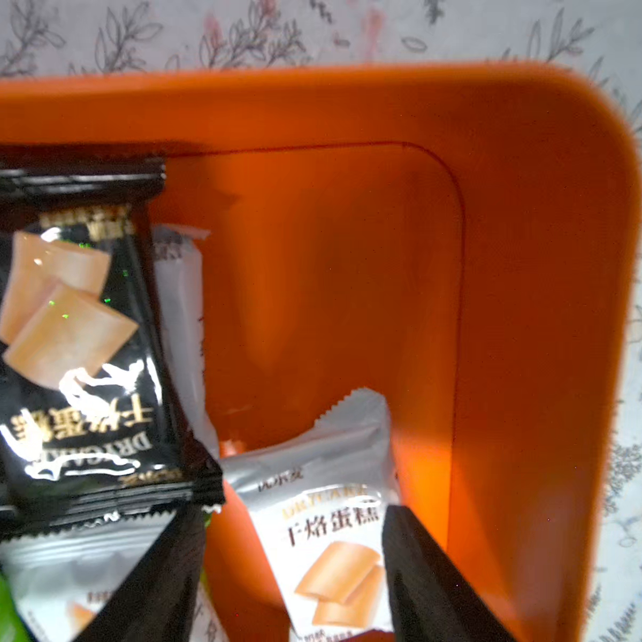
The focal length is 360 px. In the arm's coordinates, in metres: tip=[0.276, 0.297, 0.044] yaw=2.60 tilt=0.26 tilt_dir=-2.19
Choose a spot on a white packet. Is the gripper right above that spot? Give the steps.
White packet: pixel (332, 557)
Where the gripper would land: (294, 488)
Gap right in the image ≈ 0.011 m
Gap up in the image ≈ -0.022 m
Image right, in the arm's axes = (cos(yaw), sin(yaw)) = (cos(2.60), sin(2.60)) = (-0.857, 0.516)
Image up, in the arm's axes = (-sin(yaw), cos(yaw)) = (-0.516, -0.857)
Move = gap right * image right + gap up * image up = 0.011 * (-0.857, 0.516) + (-0.022) * (-0.516, -0.857) = (0.002, 0.025) m
New position = tip + move = (0.276, 0.297) + (0.002, 0.025) = (0.278, 0.322) m
Length of the move = sqrt(0.002^2 + 0.025^2) = 0.025 m
Lined up (within 0.02 m)? 0.025 >= 0.02, so no
